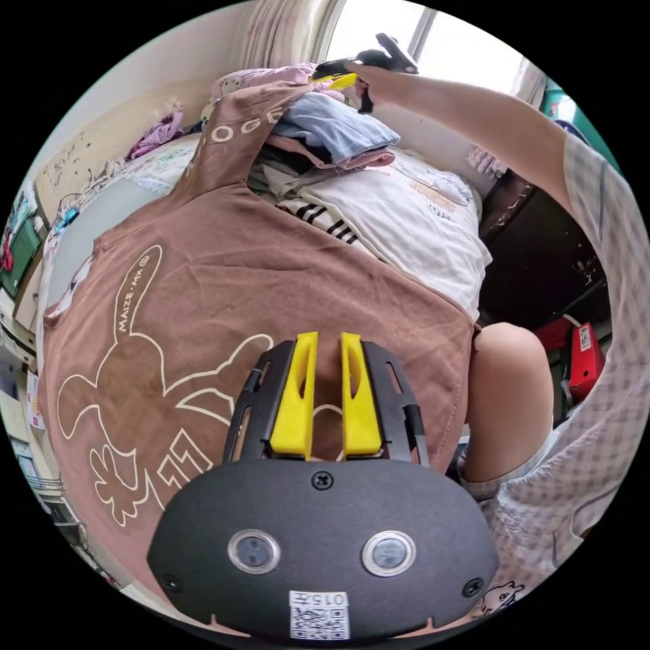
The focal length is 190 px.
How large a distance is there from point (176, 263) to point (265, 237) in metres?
0.141

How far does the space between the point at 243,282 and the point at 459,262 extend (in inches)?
16.11

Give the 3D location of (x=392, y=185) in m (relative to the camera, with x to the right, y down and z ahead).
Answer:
(0.175, -0.389, 0.400)

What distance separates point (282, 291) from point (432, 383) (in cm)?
21.7

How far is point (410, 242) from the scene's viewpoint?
31.5 cm

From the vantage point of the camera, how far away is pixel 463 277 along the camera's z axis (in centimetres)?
31.5

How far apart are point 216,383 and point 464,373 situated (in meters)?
0.312

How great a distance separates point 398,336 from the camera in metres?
0.223

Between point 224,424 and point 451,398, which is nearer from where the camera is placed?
point 224,424

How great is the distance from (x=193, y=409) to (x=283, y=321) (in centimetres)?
13.4

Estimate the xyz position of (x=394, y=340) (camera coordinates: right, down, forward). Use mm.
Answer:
(82, 11, 220)

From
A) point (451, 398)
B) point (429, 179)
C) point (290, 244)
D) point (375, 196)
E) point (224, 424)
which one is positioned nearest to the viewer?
point (224, 424)

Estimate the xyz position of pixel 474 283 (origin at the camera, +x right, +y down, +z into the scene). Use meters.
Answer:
(0.317, -0.103, 0.325)

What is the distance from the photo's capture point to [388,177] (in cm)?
41.9

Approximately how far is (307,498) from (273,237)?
0.988 feet

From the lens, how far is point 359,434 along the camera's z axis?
65mm

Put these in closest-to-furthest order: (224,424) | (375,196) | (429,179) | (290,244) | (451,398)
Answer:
(224,424) → (451,398) → (290,244) → (375,196) → (429,179)

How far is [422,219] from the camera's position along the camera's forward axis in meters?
0.355

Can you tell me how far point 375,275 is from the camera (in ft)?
0.834

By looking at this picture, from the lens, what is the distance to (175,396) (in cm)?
15.2

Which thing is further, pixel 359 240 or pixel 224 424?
pixel 359 240

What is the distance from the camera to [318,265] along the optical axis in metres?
0.252

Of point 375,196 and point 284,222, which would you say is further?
point 375,196
